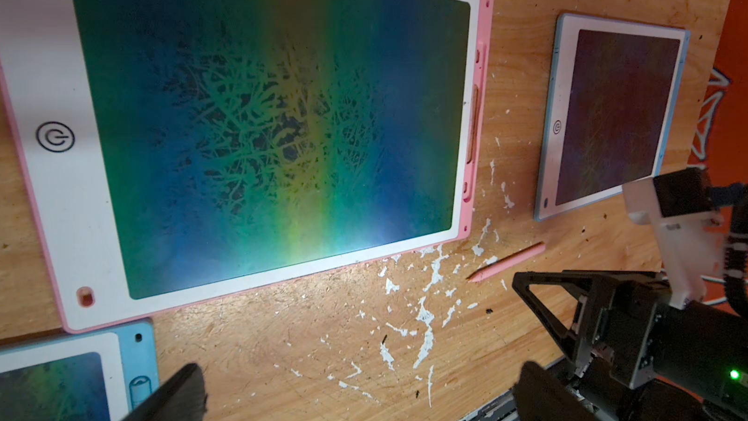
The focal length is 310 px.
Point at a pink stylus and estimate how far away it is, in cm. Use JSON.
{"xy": [534, 250], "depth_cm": 34.7}
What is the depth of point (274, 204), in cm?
19.6
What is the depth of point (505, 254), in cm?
33.0
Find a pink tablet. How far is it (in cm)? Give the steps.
Pixel: (245, 80)
Edge pixels: (14, 133), (490, 19)
Size in the image = sqrt((490 - 14)**2 + (133 - 19)**2) = 489 px
Actual size ~ 29.4 cm
Depth = focal length * actual size / size in the image = 310 * 29.4 / 489 = 18.6 cm
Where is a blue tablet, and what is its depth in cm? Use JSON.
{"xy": [9, 411], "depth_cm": 15.4}
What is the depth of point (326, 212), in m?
0.215
